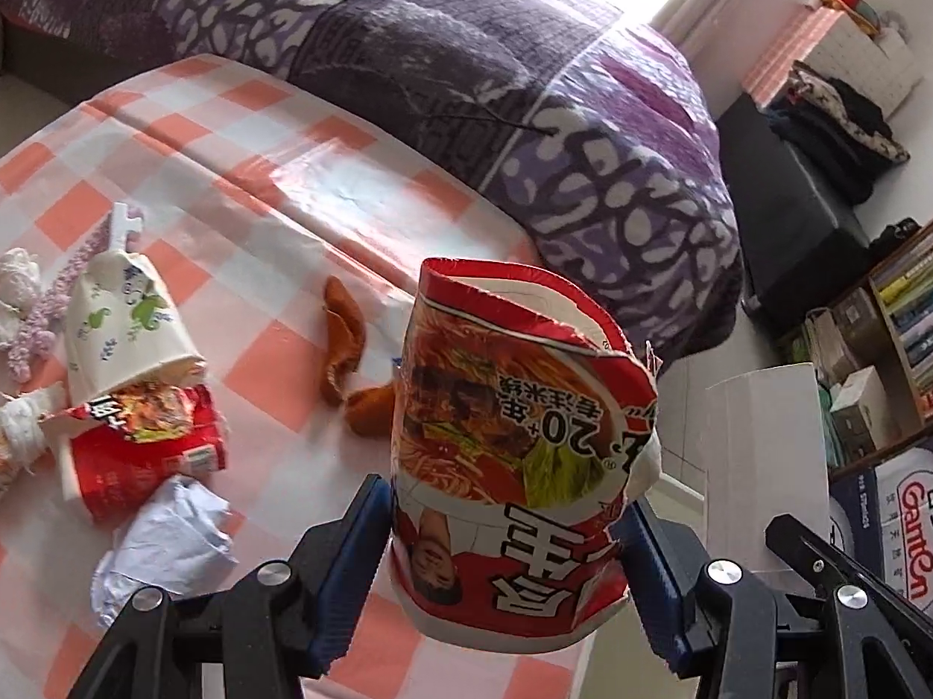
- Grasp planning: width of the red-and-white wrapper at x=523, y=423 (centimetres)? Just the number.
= 5
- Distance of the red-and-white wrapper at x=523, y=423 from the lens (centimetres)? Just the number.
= 9
